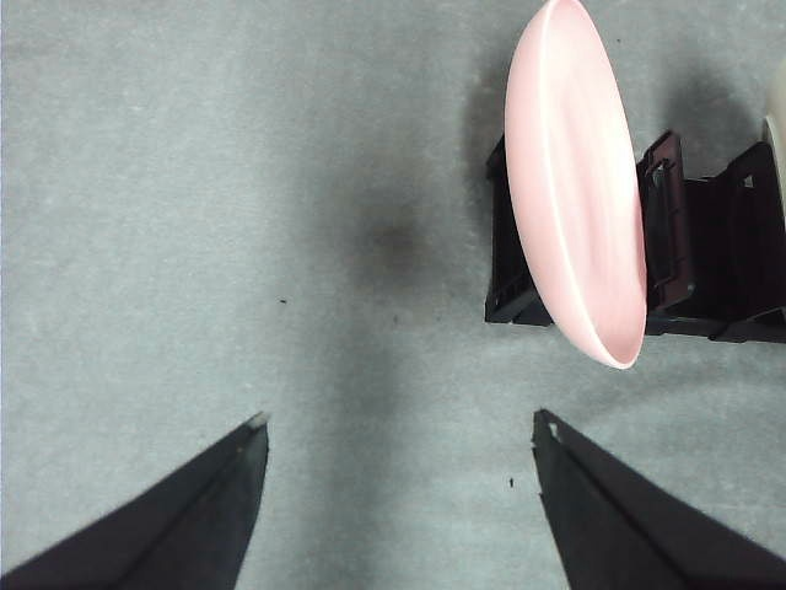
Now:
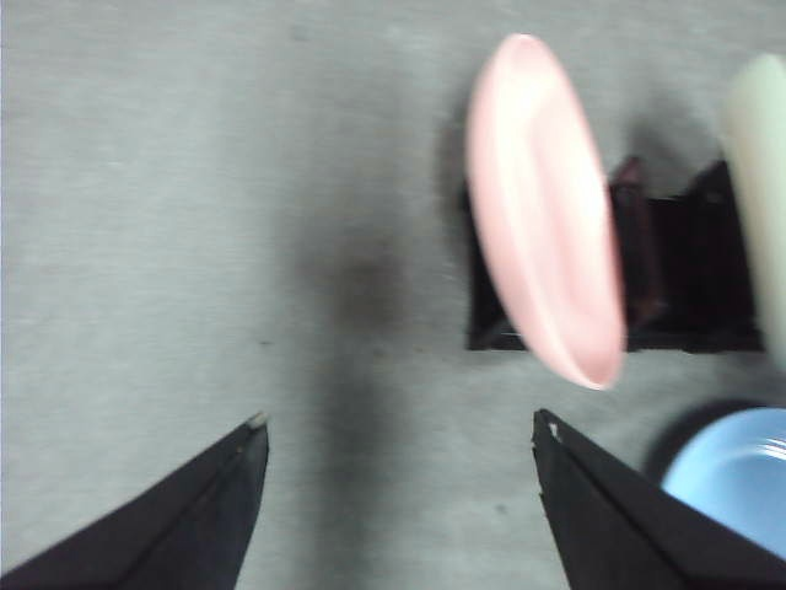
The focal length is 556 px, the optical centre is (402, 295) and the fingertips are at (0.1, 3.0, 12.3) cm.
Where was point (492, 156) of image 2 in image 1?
[530, 118]
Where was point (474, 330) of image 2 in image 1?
[493, 301]
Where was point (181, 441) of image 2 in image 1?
[197, 392]
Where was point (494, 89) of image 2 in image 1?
[534, 48]
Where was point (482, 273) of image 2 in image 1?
[508, 244]
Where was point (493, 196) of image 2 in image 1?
[528, 160]
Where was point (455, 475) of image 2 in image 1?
[466, 445]
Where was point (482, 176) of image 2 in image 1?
[518, 139]
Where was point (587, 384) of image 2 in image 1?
[611, 363]
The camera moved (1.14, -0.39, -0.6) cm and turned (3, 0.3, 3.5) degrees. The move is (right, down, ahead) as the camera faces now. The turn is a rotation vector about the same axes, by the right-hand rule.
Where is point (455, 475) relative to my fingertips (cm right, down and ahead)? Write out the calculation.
Same point in image 1: (466, 445)
Lens distortion: small
Without the rotation = (466, 445) rotated by (-3, -0.3, -3.5) degrees = (474, 472)
Parallax in x = 474 − 455 = 19 px
Pixels from centre = 474 − 402 = 72 px
Depth = (focal length × move right − pixels from centre × move ahead) / parallax = (556 × 1.14 − 72 × (-0.6)) / 19 = (633.84 − (-43.2)) / 19 = 677.04 / 19 = 35.6 cm
Right of the camera = (x − centre x) × depth / focal length = (455 − 402) × 35.6 / 556 = 3.4 cm
Down from the camera = (y − centre y) × depth / focal length = (475 − 295) × 35.6 / 556 = 11.5 cm
From the fingertips = (right, down, depth) − fingertips = (3.4, 11.5, 35.6) − (0.1, 3.0, 12.3) = (3.3, 8.5, 23.3) cm
Is that point where the fingertips would close? no
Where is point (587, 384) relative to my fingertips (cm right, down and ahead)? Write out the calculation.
Same point in image 1: (611, 363)
Lens distortion: small
Without the rotation = (611, 363) rotated by (-3, -0.3, -3.5) degrees = (614, 380)
Parallax in x = 614 − 587 = 27 px
Pixels from centre = 614 − 402 = 212 px
Depth = (focal length × move right − pixels from centre × move ahead) / parallax = (556 × 1.14 − 212 × (-0.6)) / 27 = (633.84 − (-127.2)) / 27 = 761.04 / 27 = 28.2 cm
Right of the camera = (x − centre x) × depth / focal length = (587 − 402) × 28.2 / 556 = 9.4 cm
Down from the camera = (y − centre y) × depth / focal length = (384 − 295) × 28.2 / 556 = 4.5 cm
From the fingertips = (right, down, depth) − fingertips = (9.4, 4.5, 28.2) − (0.1, 3.0, 12.3) = (9.3, 1.5, 15.9) cm
Is that point where the fingertips would close? no
